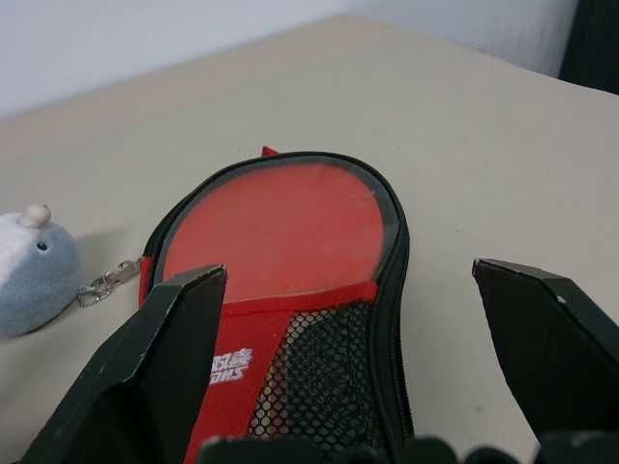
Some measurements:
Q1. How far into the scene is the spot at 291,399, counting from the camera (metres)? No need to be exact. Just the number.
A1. 0.16

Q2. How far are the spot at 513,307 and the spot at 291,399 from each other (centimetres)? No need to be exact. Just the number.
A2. 11

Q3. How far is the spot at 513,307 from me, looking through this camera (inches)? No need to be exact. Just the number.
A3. 3

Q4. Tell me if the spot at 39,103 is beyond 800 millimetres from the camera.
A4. no

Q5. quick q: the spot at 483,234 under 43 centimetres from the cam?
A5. yes

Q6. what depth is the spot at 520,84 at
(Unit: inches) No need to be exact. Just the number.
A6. 14

